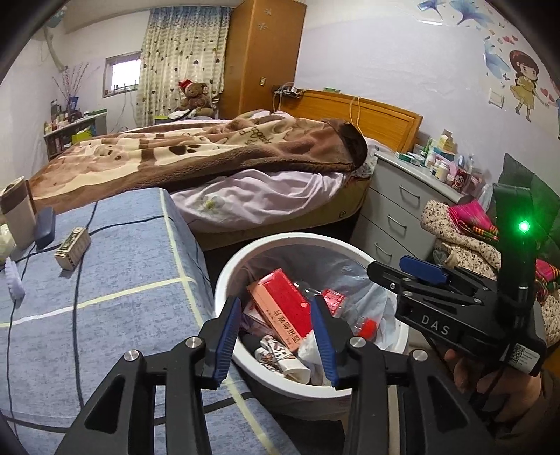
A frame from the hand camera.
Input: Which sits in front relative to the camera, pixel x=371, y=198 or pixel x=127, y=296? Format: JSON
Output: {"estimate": "pixel x=127, y=296"}
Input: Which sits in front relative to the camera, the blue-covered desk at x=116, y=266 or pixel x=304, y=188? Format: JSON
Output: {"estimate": "blue-covered desk at x=116, y=266"}
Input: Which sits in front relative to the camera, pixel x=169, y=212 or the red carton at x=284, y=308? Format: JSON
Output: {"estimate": "red carton at x=284, y=308"}
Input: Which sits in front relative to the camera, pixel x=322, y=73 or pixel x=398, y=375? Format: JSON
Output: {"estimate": "pixel x=398, y=375"}
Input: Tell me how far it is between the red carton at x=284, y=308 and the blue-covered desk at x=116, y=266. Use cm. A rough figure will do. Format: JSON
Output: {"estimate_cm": 24}
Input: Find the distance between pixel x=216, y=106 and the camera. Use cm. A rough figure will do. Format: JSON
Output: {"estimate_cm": 212}
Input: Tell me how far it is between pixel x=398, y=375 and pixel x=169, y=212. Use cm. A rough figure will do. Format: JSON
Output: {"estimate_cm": 40}
